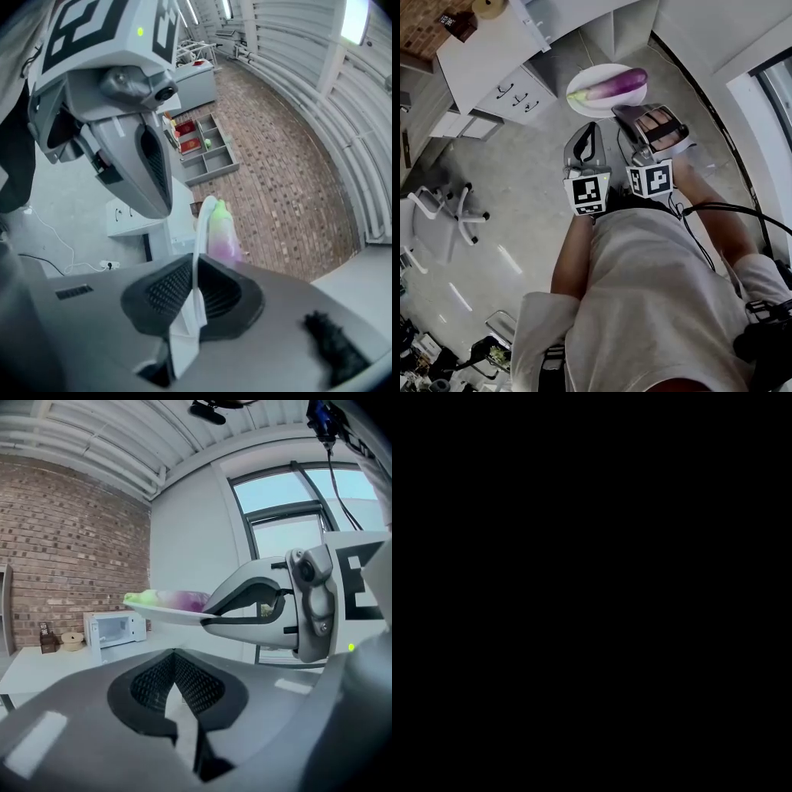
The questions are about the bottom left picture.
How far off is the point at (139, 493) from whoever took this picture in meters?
1.121 m.
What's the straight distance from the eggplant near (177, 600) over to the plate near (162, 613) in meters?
0.028 m.
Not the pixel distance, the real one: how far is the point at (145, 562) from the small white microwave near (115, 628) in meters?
0.839 m.
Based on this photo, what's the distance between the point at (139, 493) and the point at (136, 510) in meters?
0.280 m.
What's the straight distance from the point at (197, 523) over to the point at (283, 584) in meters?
1.158 m.
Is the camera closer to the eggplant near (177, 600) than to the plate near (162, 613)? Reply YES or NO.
NO.
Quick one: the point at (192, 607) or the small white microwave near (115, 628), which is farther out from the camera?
The small white microwave near (115, 628).
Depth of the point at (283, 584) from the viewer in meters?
0.101 m.
